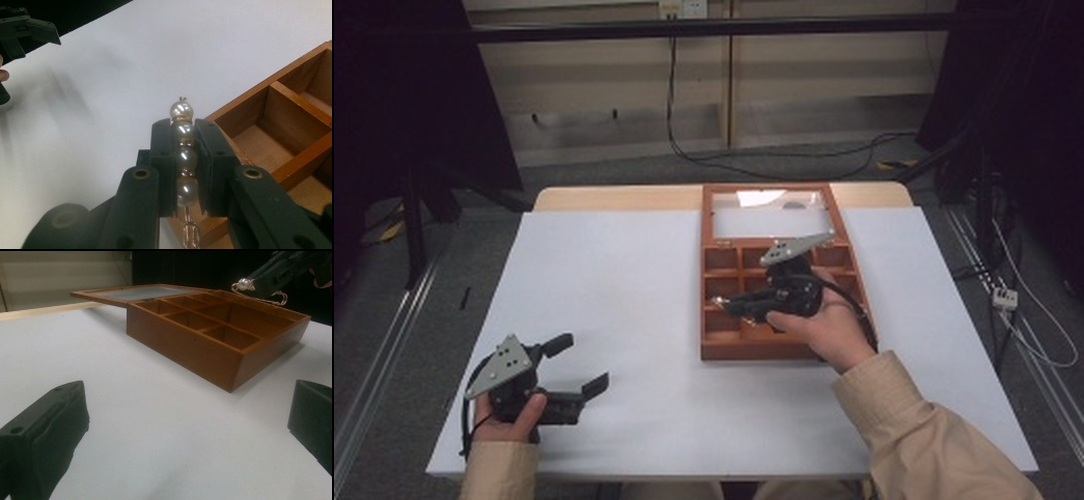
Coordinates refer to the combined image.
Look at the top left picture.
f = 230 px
Input: The beads @ (182, 150) are less than 0.04 m from camera, true? Return a boolean.
Output: False
Input: Looking at this photo, is the point at (181, 141) or the point at (253, 153) farther from where the picture was taken?
Output: The point at (253, 153).
Input: If I'm looking through this camera, how far away is the point at (81, 48), in meters?
Output: 0.380 m.
Input: I'd like the distance from the camera to the point at (26, 204). (in meters)
Output: 0.227 m.
Input: depth of the point at (188, 60) relative to the point at (182, 153), how much more
(in meters)
Output: 0.209 m.
Input: camera to the point at (78, 160) distance pls
(in meters)
Output: 0.246 m.
Input: Let me check the distance from the point at (188, 60) to the beads @ (182, 150). (in meters)
Output: 0.231 m.
